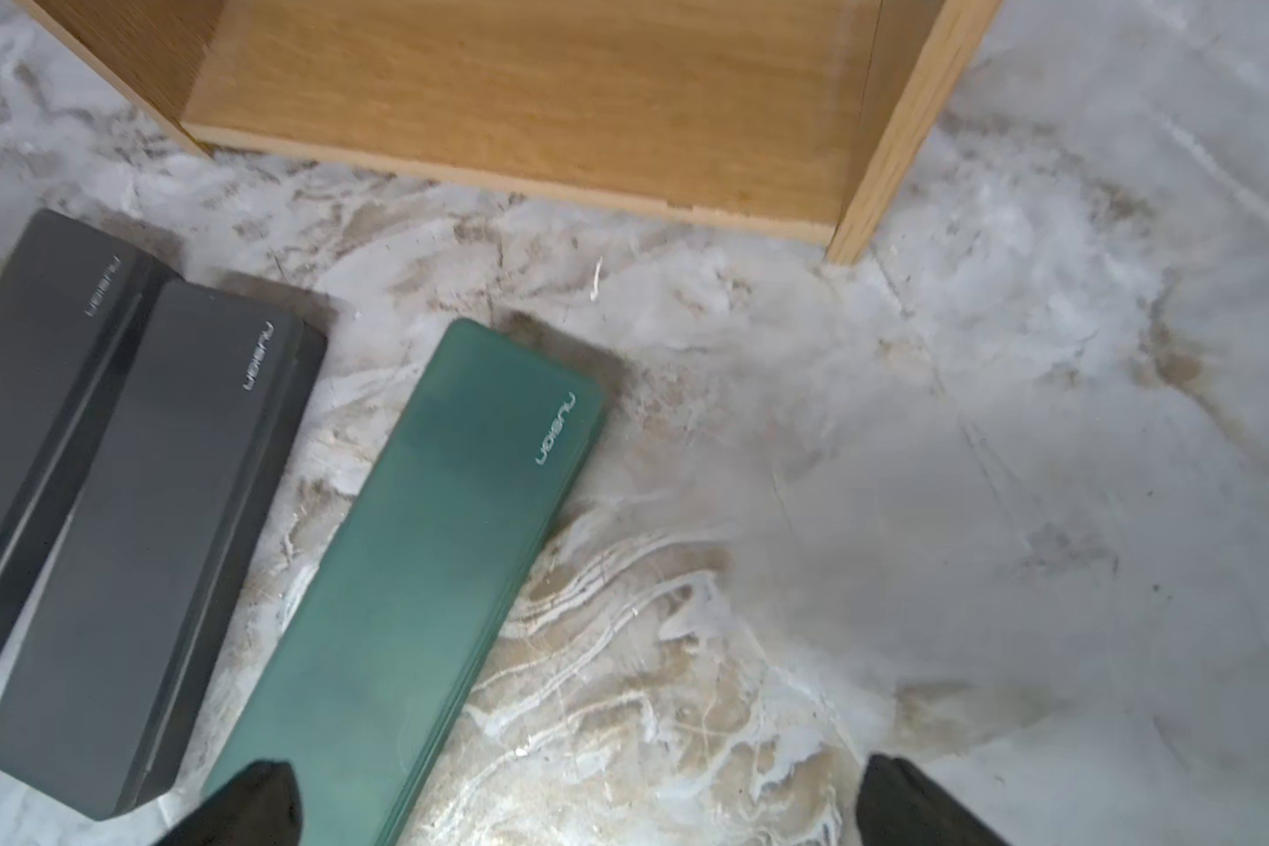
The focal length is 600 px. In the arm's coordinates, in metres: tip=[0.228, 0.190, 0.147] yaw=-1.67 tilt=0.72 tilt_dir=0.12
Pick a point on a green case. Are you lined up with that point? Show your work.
Green case: pixel (424, 583)
Going straight down, the gripper lands at: (652, 685)
Gap right in the image ≈ -0.080 m
Gap up in the image ≈ 0.034 m
Image right, in the arm's axes = (cos(yaw), sin(yaw)) = (cos(-1.67), sin(-1.67)) = (-0.099, -0.995)
Image up, in the arm's axes = (-sin(yaw), cos(yaw)) = (0.995, -0.099)
Move = gap right × image right + gap up × image up = -0.080 × (-0.099, -0.995) + 0.034 × (0.995, -0.099) = (0.042, 0.076) m
New position = tip + move = (0.228, 0.190) + (0.042, 0.076) = (0.270, 0.266) m
Length of the move = √(0.042² + 0.076²) = 0.087 m
Lined up (within 0.02 m)? 0.087 ≥ 0.02, so no
